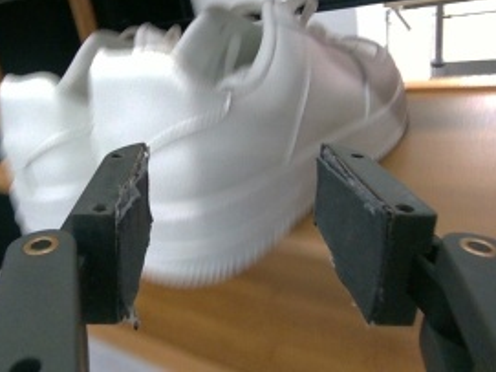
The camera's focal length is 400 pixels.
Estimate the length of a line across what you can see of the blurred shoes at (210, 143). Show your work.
Actual span ≈ 26.1 cm
Edge pixels: (11, 191), (405, 97)
Apparent span = √((405 - 11)² + (191 - 97)²) = 405 px
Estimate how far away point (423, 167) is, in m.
0.232
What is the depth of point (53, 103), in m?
0.204
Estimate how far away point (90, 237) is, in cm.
7.2
